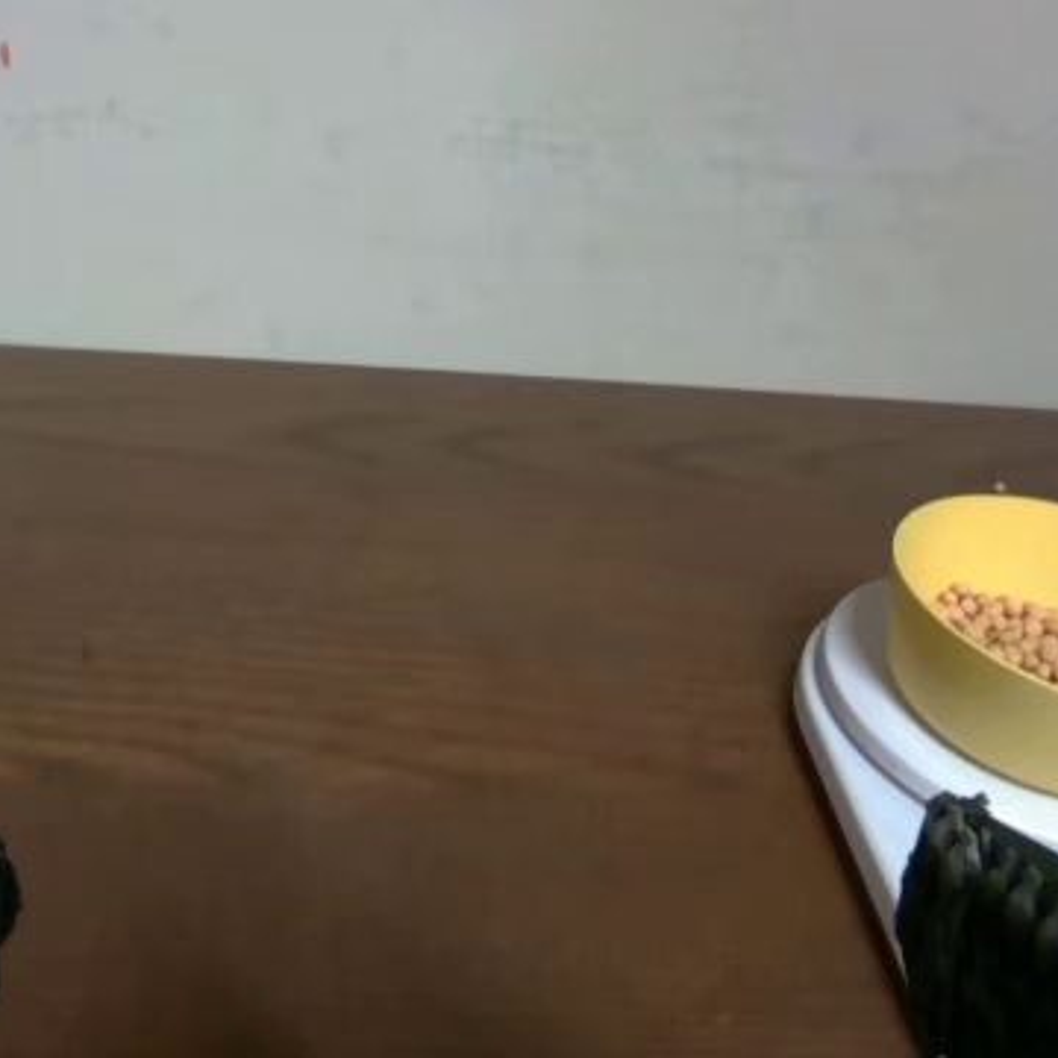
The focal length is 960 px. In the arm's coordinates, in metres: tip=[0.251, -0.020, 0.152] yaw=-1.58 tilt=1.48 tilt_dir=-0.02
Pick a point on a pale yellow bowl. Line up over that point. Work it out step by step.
Pale yellow bowl: at (1030, 548)
Where the gripper would land: below the image
Gap right in the image ≈ 0.218 m
Gap up in the image ≈ 0.232 m
Image right, in the arm's axes = (cos(yaw), sin(yaw)) = (cos(-1.58), sin(-1.58)) = (-0.009, -1.000)
Image up, in the arm's axes = (-sin(yaw), cos(yaw)) = (1.000, -0.009)
Move = gap right × image right + gap up × image up = 0.218 × (-0.009, -1.000) + 0.232 × (1.000, -0.009) = (0.230, -0.220) m
Goal = tip + move = (0.251, -0.020) + (0.230, -0.220) = (0.481, -0.240) m
Distance to move = √(0.230² + (-0.220)²) = 0.318 m
Already lined up (within 0.02 m)? 0.318 ≥ 0.02, so no
